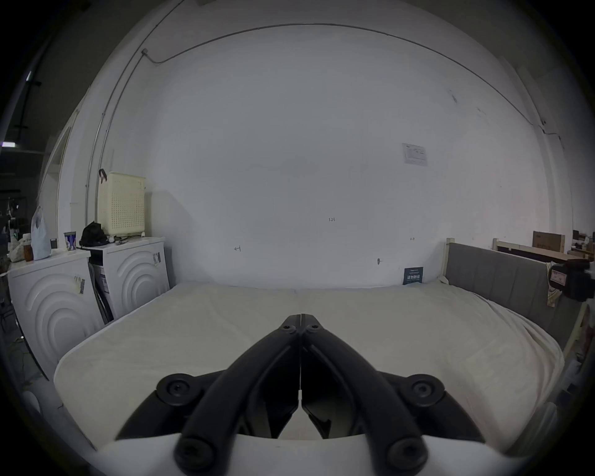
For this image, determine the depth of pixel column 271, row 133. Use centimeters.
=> 109.6
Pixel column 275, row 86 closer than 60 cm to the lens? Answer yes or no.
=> no
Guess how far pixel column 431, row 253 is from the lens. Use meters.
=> 1.116
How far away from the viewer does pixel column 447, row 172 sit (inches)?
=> 41.0
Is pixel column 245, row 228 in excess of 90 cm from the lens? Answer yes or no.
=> yes
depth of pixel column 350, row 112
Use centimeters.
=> 104.4
